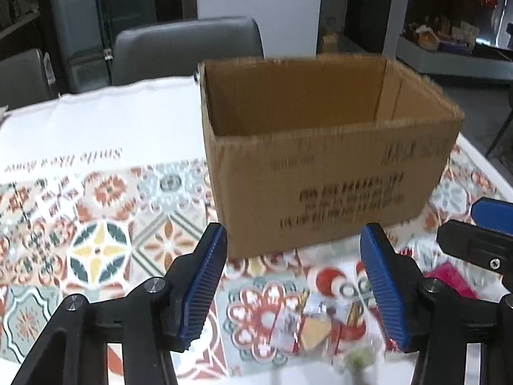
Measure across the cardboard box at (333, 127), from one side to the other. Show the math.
True size ≈ 20.4 cm
Opposite edges: (328, 55), (341, 236)
Size in pixels = √((341 − 328)² + (236 − 55)²) = 181 px
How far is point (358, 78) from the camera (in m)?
0.353
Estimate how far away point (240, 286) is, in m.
0.263
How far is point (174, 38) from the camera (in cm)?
61.9
